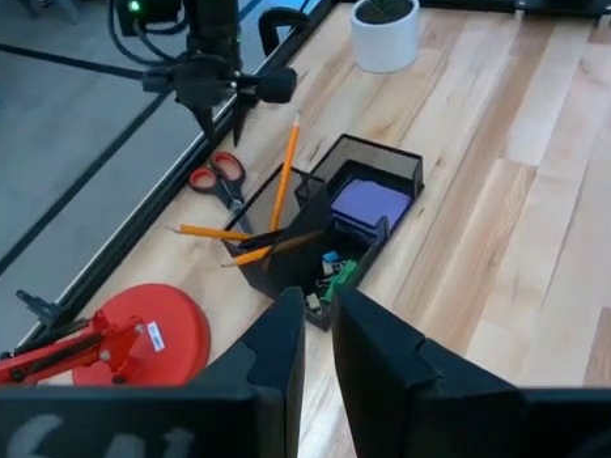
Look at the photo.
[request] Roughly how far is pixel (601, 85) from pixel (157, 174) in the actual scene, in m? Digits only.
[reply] 1.701
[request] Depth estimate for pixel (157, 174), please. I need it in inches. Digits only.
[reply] 74.3
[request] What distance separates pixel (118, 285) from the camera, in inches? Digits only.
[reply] 19.9
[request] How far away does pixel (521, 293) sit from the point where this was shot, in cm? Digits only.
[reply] 40.9
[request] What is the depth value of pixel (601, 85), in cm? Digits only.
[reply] 54.1
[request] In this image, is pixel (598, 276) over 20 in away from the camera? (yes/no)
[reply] no
